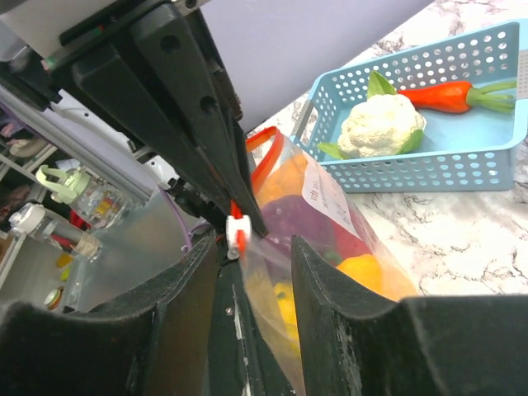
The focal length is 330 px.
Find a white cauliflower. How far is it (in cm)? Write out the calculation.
Location: (382, 123)
Edge pixels: (345, 155), (409, 100)
Apparent size = √((409 − 345)² + (155 − 100)²) = 84 px
Physical size ≈ 11.2 cm
Distance = focal length × physical size / apparent size = 330 × 11.2 / 84 = 44.0 cm
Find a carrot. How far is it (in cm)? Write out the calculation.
Location: (454, 96)
Edge pixels: (457, 81), (457, 112)
Apparent size = 112 − 81 = 31 px
Physical size ≈ 4.2 cm
Distance = focal length × physical size / apparent size = 330 × 4.2 / 31 = 44.7 cm
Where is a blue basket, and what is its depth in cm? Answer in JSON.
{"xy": [466, 153], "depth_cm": 32.6}
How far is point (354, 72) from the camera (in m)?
0.533
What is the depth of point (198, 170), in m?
0.167
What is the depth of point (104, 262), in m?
0.800
